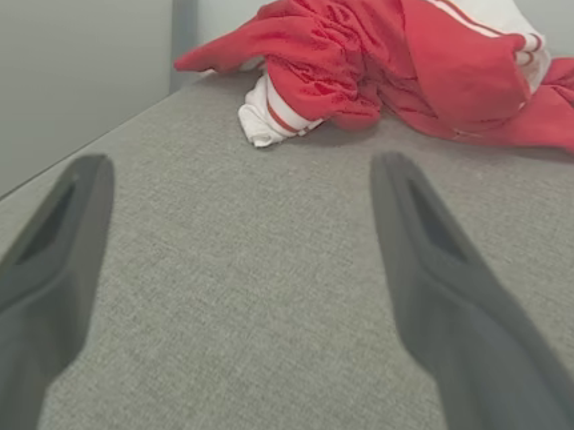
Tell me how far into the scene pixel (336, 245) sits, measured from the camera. 12.3 inches
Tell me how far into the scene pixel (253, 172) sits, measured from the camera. 14.1 inches
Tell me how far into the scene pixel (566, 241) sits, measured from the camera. 12.5 inches
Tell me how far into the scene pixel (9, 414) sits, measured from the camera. 2.8 inches
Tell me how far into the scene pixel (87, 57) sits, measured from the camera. 31.0 inches
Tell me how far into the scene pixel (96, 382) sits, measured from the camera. 10.2 inches
